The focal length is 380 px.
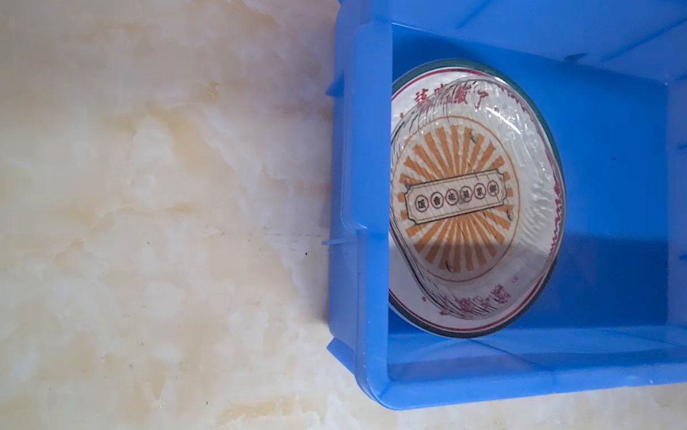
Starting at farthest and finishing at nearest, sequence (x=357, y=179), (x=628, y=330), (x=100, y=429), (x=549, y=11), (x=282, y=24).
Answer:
(x=628, y=330)
(x=549, y=11)
(x=282, y=24)
(x=100, y=429)
(x=357, y=179)

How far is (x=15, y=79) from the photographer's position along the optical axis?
209 mm

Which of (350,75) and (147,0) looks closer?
(350,75)

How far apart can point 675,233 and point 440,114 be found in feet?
0.910

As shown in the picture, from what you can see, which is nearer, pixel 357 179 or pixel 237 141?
pixel 357 179

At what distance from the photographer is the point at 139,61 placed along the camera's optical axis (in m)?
0.236

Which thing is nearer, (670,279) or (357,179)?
(357,179)

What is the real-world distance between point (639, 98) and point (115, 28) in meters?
0.452

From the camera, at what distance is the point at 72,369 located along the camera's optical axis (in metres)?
0.203

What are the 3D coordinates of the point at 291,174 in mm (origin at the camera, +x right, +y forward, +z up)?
(-38, 265, 25)

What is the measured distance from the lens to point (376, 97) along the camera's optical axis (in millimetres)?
190

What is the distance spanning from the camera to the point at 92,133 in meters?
0.221

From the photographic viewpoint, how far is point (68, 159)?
8.46 inches

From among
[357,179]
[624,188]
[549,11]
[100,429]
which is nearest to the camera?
[357,179]

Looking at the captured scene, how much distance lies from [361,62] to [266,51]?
0.107m

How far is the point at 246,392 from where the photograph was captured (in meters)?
0.239

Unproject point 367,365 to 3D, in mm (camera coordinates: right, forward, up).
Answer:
(10, 172, -66)

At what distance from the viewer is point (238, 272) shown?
0.803 feet

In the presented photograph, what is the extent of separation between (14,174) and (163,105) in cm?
9.3

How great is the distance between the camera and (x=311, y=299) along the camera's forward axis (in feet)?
0.859

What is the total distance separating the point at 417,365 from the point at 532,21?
25.4cm

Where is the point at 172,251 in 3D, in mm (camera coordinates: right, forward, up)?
(-110, 231, -22)

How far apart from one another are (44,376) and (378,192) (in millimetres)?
214
